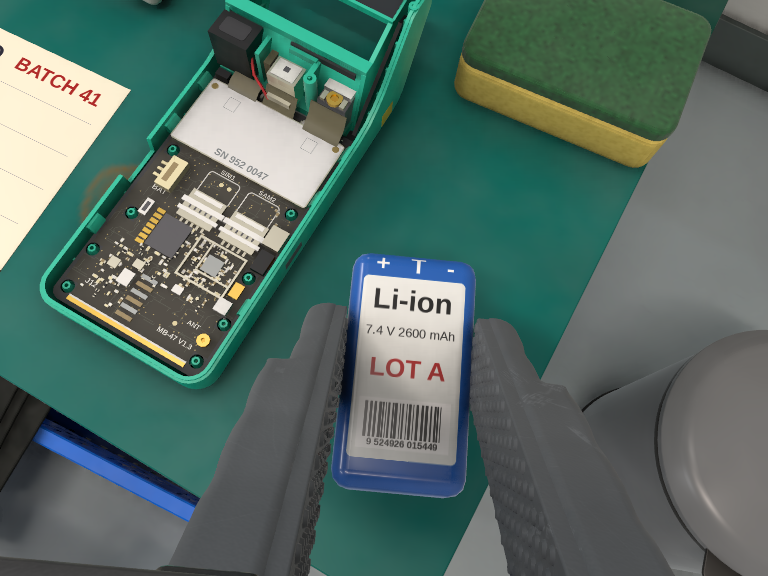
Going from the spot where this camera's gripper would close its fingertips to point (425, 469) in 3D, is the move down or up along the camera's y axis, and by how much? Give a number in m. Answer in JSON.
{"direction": "down", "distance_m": 0.032}

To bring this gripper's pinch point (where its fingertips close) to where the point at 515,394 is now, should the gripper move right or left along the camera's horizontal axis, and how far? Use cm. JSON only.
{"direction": "right", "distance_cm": 2.2}

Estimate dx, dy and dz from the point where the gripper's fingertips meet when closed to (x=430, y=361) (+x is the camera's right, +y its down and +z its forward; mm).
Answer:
(6, 3, -8)

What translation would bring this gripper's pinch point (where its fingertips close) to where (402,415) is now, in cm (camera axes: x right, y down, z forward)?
(-0.2, 1.8, -1.3)

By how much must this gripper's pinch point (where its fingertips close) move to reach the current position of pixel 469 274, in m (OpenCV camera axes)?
(0.019, -0.022, 0.001)

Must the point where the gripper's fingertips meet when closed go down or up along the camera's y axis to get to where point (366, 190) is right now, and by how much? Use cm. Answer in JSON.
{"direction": "up", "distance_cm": 6.1}

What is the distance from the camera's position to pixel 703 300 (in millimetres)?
1094

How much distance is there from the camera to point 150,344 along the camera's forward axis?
0.865ft

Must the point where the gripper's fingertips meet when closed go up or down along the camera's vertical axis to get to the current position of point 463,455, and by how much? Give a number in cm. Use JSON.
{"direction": "down", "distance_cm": 2.9}

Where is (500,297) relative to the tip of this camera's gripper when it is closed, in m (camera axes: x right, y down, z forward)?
(0.042, -0.014, 0.082)

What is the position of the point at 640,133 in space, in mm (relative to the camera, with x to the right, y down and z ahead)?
(106, -64, 285)

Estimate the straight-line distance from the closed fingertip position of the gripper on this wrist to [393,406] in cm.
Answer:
2.0

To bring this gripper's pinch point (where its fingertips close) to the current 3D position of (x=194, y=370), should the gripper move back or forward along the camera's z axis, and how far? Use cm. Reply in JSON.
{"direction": "forward", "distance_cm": 5.5}

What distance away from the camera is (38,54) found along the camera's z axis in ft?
1.035

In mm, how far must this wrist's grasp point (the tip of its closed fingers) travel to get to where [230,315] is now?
92

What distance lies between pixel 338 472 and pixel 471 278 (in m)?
0.069

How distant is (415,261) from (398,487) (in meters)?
0.066

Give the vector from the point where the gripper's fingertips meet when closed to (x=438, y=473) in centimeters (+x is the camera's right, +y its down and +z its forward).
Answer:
(0.8, 3.3, -1.7)

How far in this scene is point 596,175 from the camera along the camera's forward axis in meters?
0.309

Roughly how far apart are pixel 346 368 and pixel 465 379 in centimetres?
3.4
